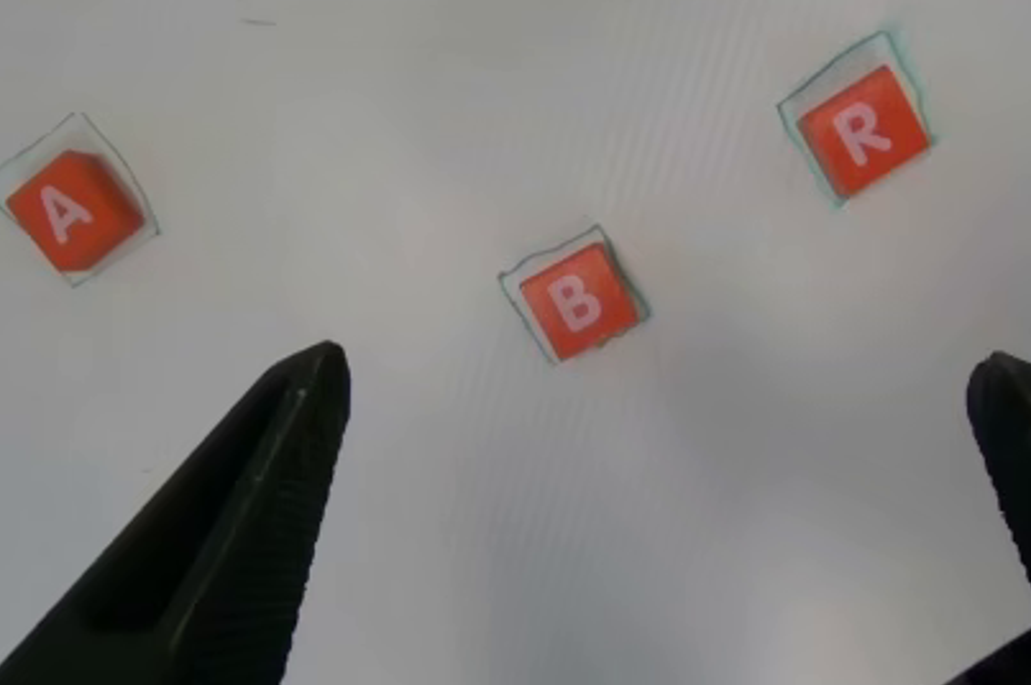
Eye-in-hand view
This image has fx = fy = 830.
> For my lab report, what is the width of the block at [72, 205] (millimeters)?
Around 34 mm, I'd say.
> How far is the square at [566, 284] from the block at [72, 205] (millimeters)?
That's roughly 169 mm.
